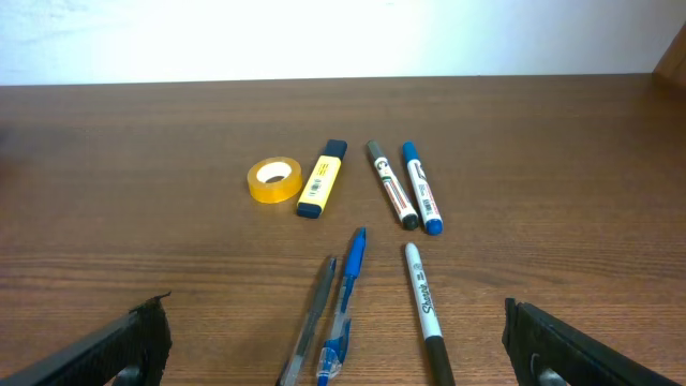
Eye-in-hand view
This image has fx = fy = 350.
For the fingertips to be even with the yellow highlighter, the arm must advance 25.4 centimetres.
Relative to the jaws, the side-to-side position of the yellow highlighter is 2.2 centimetres to the left.
